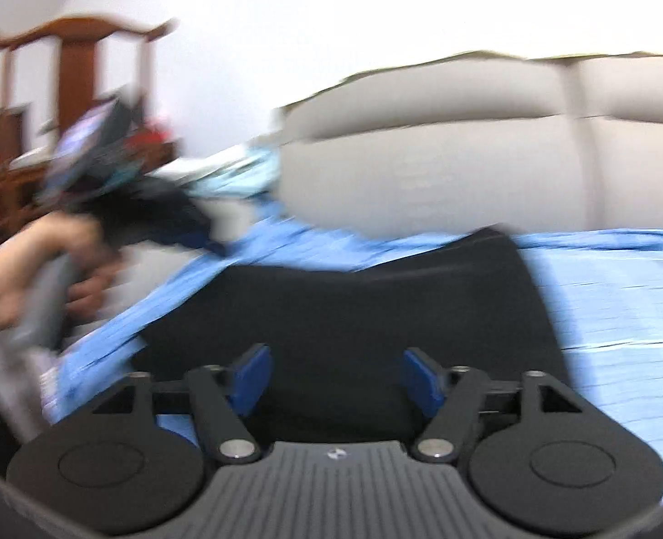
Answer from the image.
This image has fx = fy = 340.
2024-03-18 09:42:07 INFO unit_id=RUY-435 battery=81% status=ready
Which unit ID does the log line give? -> The log line gives the unit ID RUY-435.
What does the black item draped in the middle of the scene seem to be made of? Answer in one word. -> Fabric
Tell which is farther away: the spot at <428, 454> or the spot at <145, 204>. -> spot at <145, 204>
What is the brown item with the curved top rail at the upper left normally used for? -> It is a chair, which is normally used for sitting on.
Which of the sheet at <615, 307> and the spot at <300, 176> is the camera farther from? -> spot at <300, 176>
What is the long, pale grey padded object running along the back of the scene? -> It is the backrest of a sofa.
